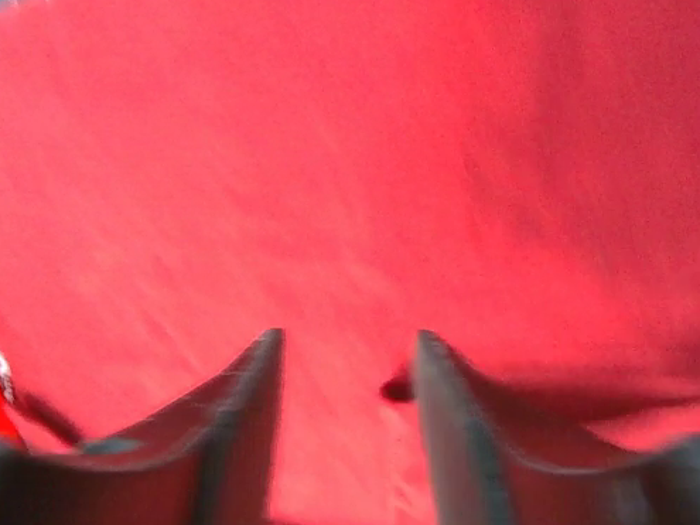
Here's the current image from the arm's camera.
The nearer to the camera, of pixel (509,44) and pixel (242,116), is pixel (509,44).
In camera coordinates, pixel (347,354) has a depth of 22.4 cm.
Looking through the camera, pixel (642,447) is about 16.0 cm away.
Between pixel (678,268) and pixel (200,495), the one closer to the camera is pixel (200,495).
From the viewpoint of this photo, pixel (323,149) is 19.4 cm away.
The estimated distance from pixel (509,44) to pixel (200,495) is 13.0 cm.
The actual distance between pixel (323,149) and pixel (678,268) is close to 11.6 cm.
